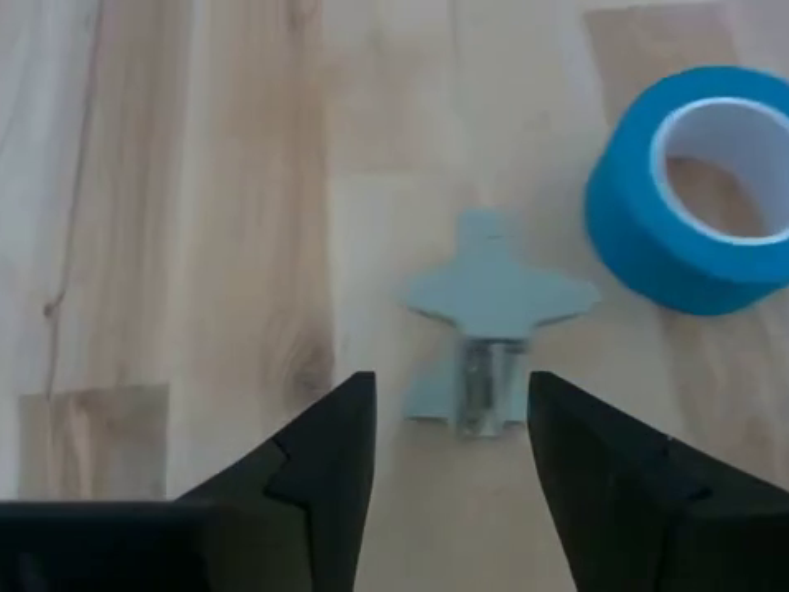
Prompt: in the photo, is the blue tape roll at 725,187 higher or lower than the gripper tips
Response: Higher

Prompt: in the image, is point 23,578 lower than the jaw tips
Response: Yes

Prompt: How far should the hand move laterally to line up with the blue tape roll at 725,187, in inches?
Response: Right by 3.3 in

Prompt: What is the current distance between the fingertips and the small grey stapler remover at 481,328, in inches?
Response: 0.7 in

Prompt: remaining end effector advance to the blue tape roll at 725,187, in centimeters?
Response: 6.2 cm

